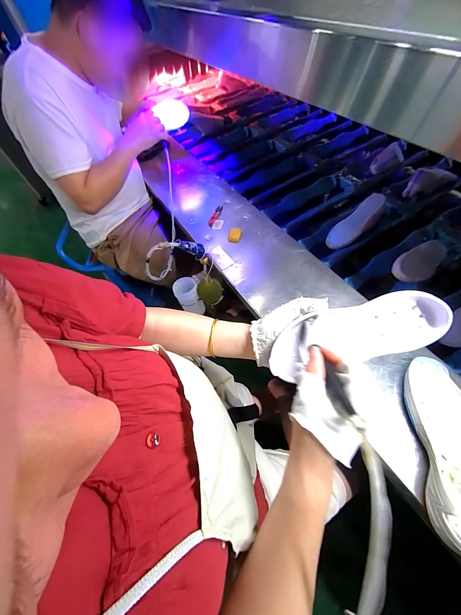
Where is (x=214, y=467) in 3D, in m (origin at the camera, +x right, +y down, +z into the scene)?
(-0.017, 0.157, 0.241)

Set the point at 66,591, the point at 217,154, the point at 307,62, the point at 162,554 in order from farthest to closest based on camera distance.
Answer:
the point at 217,154 > the point at 307,62 > the point at 162,554 > the point at 66,591

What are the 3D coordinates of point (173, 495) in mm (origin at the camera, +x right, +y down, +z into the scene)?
(-46, 151, 198)

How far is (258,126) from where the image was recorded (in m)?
1.242

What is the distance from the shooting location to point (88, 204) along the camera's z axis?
771mm

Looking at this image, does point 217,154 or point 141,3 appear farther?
point 217,154

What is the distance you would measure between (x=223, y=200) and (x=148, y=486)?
859mm

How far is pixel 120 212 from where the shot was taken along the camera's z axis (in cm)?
91.9

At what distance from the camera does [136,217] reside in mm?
940

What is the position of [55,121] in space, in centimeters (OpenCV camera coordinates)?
(-47.3, -50.2, 63.4)

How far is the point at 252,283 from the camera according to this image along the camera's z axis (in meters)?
0.677

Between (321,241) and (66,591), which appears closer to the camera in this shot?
(66,591)

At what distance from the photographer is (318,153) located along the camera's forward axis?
102.3 centimetres

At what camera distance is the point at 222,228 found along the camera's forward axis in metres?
0.787

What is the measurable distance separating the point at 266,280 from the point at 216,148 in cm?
85.6

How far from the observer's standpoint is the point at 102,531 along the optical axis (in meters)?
0.159

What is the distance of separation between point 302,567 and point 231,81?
83.32 inches

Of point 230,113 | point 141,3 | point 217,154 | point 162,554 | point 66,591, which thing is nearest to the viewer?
point 66,591

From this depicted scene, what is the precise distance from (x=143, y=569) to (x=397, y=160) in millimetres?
1196

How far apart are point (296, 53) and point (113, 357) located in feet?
1.958

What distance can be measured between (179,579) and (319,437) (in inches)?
5.82

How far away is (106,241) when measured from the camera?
3.046ft
